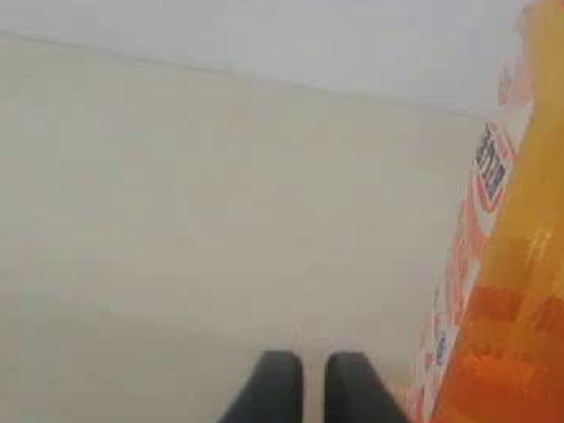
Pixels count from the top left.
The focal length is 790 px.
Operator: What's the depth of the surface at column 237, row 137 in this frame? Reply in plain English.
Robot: The surface at column 237, row 137 lies at roughly 554 mm from the camera.
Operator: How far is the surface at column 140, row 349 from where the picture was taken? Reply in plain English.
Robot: The depth of the surface at column 140, row 349 is 371 mm.
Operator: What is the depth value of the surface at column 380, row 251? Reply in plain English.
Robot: In camera coordinates, the surface at column 380, row 251 has a depth of 453 mm.
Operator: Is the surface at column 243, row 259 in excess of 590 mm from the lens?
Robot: no
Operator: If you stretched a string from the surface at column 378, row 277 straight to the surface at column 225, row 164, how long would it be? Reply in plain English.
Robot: The distance from the surface at column 378, row 277 to the surface at column 225, row 164 is 141 mm.
